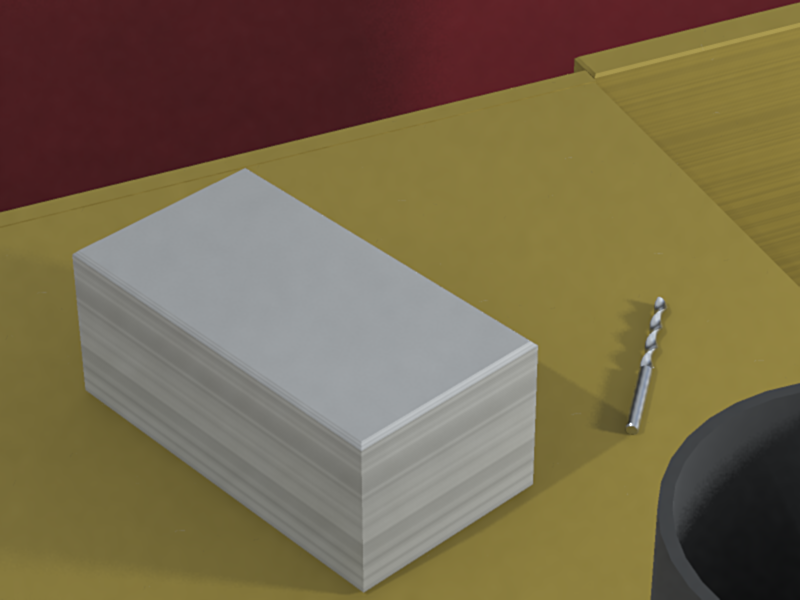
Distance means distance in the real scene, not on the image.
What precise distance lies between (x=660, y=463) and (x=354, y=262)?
0.321ft

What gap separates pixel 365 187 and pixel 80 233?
8.9 centimetres

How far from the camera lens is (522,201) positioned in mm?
772

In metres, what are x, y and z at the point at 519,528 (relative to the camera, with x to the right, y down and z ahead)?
(0.031, 0.059, 0.650)

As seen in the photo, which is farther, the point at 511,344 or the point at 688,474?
the point at 511,344

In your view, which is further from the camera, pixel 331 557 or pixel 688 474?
pixel 331 557

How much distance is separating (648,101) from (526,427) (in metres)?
0.230

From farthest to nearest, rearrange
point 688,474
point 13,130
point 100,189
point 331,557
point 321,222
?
point 13,130 → point 100,189 → point 321,222 → point 331,557 → point 688,474

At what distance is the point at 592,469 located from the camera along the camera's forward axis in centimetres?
66.9

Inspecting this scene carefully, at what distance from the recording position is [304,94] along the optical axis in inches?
54.34

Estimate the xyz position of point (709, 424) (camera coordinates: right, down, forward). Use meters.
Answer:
(0.065, 0.026, 0.527)

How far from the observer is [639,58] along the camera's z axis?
84.1cm

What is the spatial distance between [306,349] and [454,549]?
0.212 feet

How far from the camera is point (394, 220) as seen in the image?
0.764 m

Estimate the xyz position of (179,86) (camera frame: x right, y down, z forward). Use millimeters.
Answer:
(-117, -113, 1338)

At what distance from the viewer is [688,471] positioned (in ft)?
1.710

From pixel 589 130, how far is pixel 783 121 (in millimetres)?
106

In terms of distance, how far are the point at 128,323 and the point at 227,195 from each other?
50 mm

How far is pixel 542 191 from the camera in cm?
77.7

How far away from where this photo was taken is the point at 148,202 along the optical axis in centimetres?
77.2

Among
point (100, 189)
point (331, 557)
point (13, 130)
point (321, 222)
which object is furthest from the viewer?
point (13, 130)

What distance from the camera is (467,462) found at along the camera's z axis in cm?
63.6

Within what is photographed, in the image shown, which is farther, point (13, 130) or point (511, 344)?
point (13, 130)
